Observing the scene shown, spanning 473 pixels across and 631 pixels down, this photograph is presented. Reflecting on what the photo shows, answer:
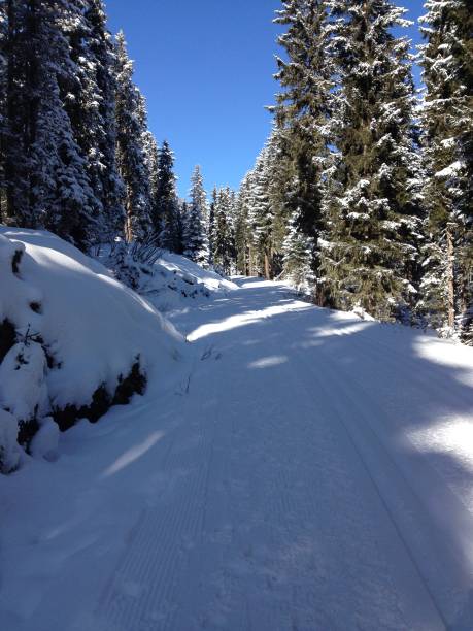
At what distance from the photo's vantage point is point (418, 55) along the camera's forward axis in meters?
14.5

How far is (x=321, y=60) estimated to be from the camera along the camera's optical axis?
1606 cm

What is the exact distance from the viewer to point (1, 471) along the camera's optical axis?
281cm

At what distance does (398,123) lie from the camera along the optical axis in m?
12.7

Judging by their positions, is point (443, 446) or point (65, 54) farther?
point (65, 54)

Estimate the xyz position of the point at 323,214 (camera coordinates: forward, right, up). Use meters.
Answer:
(16.08, 3.74, 4.34)

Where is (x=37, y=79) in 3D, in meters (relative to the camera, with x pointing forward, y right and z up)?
(12.03, -6.43, 7.62)

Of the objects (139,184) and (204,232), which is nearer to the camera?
(139,184)

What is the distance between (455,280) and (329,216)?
20.8 feet

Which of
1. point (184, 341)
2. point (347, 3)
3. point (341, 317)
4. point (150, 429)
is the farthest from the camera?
point (347, 3)

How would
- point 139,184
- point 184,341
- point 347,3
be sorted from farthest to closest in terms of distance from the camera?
point 139,184 > point 347,3 > point 184,341

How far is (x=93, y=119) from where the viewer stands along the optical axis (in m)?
16.6

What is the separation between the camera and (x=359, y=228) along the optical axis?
42.4 ft

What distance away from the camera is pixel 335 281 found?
44.8 ft

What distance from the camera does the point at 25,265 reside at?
4473 mm

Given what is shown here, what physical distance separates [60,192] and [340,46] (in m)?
11.2

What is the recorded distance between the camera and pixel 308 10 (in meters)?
16.1

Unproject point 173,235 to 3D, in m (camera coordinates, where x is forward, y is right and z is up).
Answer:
(43.34, -7.32, 9.31)

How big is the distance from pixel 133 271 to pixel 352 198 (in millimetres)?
7886

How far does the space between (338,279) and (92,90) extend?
1399 centimetres

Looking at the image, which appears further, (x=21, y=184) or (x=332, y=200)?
(x=332, y=200)

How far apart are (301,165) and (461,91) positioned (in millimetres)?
7069

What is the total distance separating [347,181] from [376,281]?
390cm
